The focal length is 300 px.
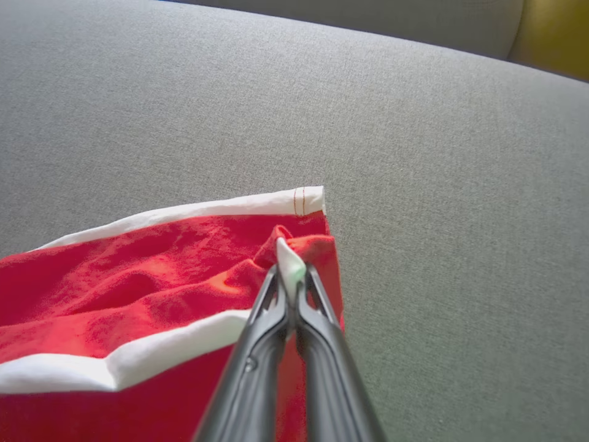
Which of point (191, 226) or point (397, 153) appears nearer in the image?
point (191, 226)

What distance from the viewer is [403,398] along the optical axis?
17.6 centimetres

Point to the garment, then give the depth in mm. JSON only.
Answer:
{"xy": [95, 318], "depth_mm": 150}

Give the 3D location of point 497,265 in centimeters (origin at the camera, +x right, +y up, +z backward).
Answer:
(13.6, -3.0, -20.4)

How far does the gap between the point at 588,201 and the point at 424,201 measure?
0.416ft

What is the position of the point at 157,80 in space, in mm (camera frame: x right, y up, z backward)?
(-121, 124, -263)

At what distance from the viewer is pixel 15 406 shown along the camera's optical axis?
0.15m

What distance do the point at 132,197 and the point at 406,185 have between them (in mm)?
201

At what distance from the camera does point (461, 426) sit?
0.17m

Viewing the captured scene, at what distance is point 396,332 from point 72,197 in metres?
0.24

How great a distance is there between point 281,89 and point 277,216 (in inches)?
5.19

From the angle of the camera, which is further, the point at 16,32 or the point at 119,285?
the point at 16,32

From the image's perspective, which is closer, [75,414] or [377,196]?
[75,414]

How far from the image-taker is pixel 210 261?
0.17m

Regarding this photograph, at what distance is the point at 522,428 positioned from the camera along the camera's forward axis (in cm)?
17.2

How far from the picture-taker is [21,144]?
0.24 m

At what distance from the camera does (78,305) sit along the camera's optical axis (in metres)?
0.16

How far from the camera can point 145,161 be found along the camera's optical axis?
0.752ft
